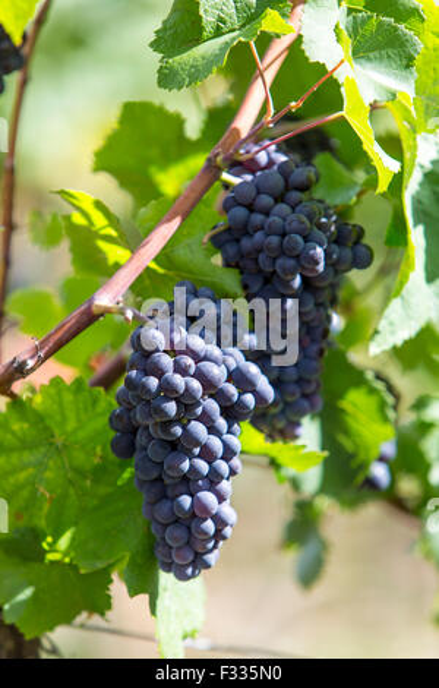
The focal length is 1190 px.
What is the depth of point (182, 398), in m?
0.595
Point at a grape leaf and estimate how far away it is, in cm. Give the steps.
Pixel: (349, 423)
Endpoints: (347, 357), (349, 502)
Apparent size = √((349 - 347)² + (502 - 357)²) = 145 px
Actual size ≈ 9.8 cm
Distance = focal length × actual size / apparent size = 1190 × 9.8 / 145 = 80.4 cm
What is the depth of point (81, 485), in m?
0.685
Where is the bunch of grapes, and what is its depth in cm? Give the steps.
Pixel: (186, 435)
Endpoints: (183, 283), (186, 578)
Apparent size = √((186 - 183)² + (578 - 283)²) = 295 px
Actual size ≈ 15.1 cm
Distance = focal length × actual size / apparent size = 1190 × 15.1 / 295 = 60.9 cm
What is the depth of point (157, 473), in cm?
61.3
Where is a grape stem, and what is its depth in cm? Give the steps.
Pixel: (119, 311)
Endpoints: (92, 305), (147, 318)
Apparent size = √((147 - 92)² + (318 - 305)²) = 57 px
Actual size ≈ 2.7 cm
Distance = focal length × actual size / apparent size = 1190 × 2.7 / 57 = 56.4 cm
